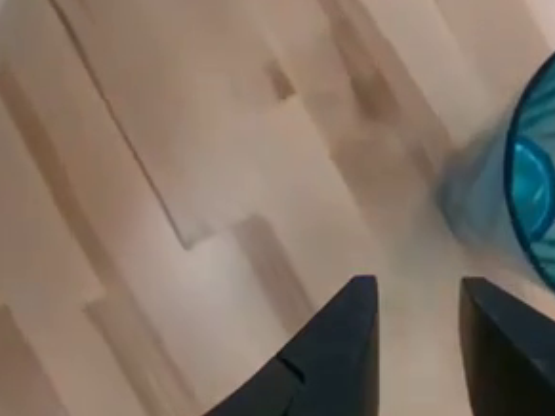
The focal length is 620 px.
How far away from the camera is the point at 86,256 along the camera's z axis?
330 mm

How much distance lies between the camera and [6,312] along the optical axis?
33.1 cm

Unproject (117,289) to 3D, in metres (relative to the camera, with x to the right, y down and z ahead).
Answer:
(-0.078, 0.040, 0.329)

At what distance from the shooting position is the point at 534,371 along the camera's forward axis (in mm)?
71

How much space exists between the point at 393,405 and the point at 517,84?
182 mm

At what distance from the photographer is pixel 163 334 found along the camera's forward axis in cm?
32.7

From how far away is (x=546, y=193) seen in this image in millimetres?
310

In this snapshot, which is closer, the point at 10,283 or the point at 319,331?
the point at 319,331

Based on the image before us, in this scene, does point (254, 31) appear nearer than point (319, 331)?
No

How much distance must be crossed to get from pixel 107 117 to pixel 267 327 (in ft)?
0.439

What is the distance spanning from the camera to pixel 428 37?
32.3 centimetres

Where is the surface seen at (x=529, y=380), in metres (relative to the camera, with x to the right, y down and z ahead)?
(0.031, 0.021, 0.072)

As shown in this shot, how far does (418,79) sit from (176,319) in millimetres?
176

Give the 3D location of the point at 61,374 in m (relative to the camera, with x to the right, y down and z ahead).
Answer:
(-0.105, 0.083, 0.329)

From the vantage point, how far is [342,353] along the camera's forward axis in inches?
2.94

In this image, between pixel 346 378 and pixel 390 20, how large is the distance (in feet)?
0.941

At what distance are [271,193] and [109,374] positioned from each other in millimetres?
121

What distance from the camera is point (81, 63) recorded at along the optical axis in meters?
0.332

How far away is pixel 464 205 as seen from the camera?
31.0 centimetres

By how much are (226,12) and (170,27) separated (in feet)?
0.096
